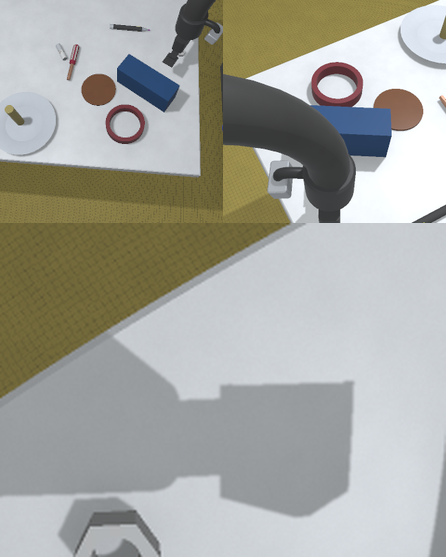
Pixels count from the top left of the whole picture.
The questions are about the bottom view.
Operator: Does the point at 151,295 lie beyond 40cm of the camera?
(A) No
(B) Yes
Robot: B
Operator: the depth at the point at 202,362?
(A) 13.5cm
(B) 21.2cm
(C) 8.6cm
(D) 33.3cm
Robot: A
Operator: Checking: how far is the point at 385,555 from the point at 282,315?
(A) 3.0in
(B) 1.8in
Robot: A
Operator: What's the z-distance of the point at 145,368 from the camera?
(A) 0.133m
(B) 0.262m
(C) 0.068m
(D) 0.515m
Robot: A
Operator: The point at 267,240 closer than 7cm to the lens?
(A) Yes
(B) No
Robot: B
